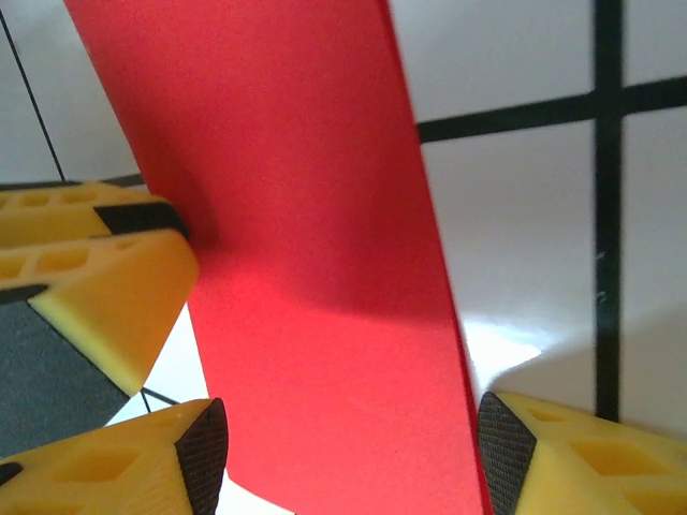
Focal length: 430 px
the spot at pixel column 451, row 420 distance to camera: 0.099 m
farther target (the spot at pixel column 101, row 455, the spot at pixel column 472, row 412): the spot at pixel column 472, row 412
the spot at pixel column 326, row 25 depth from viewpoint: 0.083 m
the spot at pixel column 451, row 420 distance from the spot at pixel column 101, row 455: 0.072 m
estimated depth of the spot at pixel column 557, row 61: 0.063 m
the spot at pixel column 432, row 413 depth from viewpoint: 0.101 m
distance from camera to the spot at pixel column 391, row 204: 0.089 m
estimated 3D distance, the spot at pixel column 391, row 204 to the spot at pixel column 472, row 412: 0.050 m
